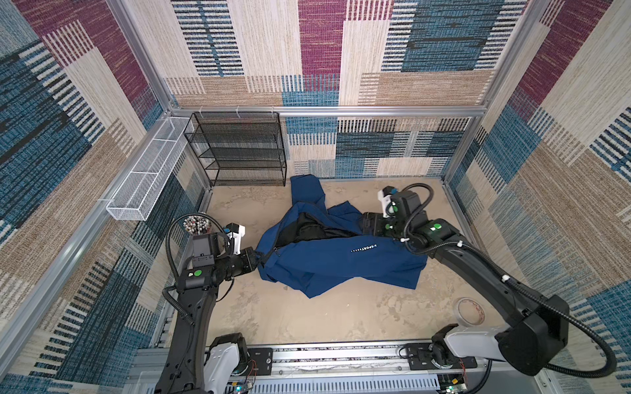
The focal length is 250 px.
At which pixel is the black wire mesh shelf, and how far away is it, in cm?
(234, 148), 111.9 cm
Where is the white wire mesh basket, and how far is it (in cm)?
(134, 200), 71.3 cm
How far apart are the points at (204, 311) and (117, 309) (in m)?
0.415
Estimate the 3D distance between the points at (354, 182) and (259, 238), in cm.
59.6
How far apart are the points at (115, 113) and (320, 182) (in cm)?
78.6
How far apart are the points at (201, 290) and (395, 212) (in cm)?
47.3
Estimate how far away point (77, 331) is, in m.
0.587
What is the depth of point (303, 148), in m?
1.124
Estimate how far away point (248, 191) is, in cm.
119.5
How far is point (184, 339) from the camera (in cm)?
44.1
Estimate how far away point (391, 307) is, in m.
0.848
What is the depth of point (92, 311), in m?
0.627
